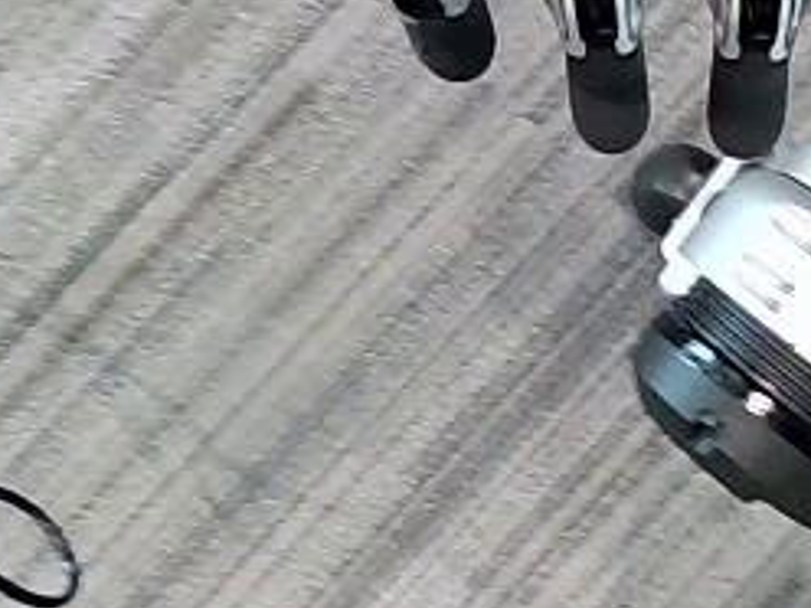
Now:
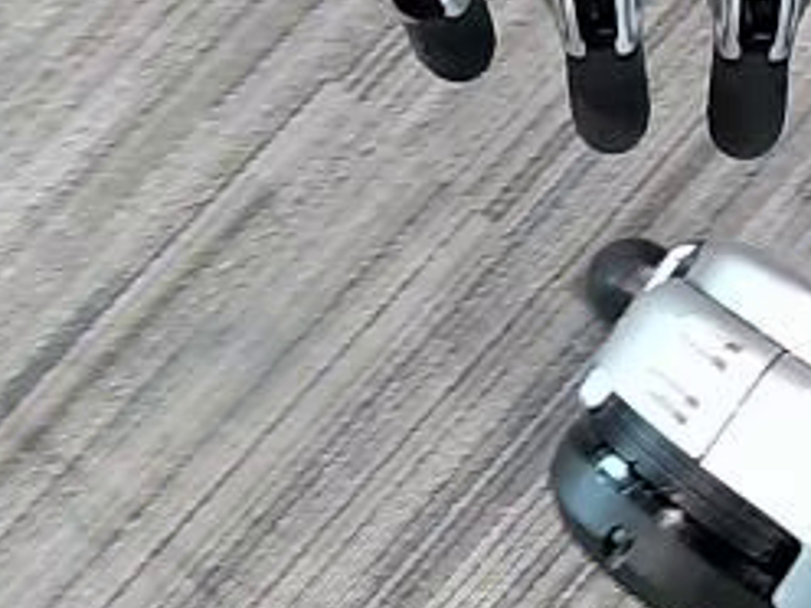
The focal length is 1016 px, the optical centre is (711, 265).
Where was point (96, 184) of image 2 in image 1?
[135, 74]
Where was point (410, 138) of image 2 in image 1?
hidden
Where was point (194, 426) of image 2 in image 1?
[238, 322]
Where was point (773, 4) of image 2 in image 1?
on the gripper
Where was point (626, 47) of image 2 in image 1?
on the gripper
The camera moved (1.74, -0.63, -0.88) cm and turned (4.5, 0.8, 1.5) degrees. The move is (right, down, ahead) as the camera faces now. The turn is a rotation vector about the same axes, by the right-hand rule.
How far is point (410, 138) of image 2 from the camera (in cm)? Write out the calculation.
Match in image 1: hidden, so can't triangulate
Depth by eye ≈ 56.6 cm
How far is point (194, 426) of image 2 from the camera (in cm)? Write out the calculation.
Match in image 1: (238, 322)
Lens distortion: small
Corrected for the turn = (238, 322) rotated by (-4.5, -0.8, -1.5) degrees = (219, 416)
Shift in x = 219 - 194 = 25 px
Pixels from centre = 219 - 711 = -492 px
Depth = (focal length · move right - pixels from centre · move ahead) / shift = (1016 · 1.74 - (-492) · (-0.88)) / 25 = (1767.84 - 432.96) / 25 = 1334.88 / 25 = 53.4 cm
